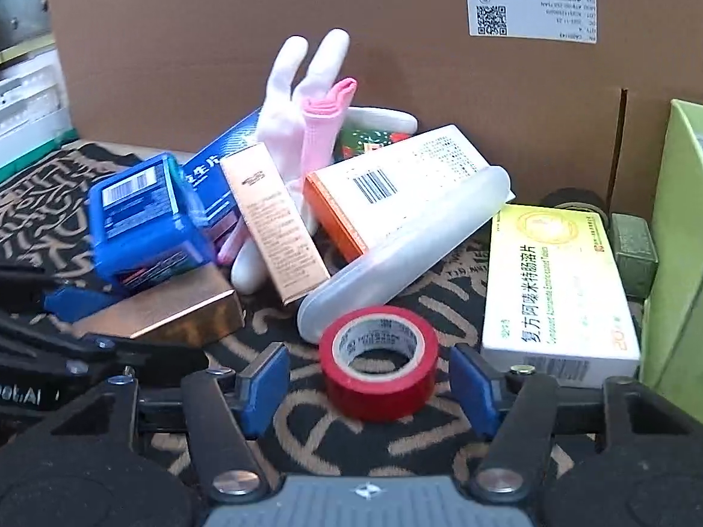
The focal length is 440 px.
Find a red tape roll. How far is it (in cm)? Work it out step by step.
Pixel: (391, 396)
Endpoints: (321, 363), (436, 363)
Apparent size = 436 - 321 = 115 px
Actual size ≈ 4.2 cm
Distance from the camera = focal length · actual size / apparent size = 440 · 4.2 / 115 = 16.1 cm
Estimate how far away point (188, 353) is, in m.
0.156
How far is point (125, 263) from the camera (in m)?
0.183
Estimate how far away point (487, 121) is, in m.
0.277
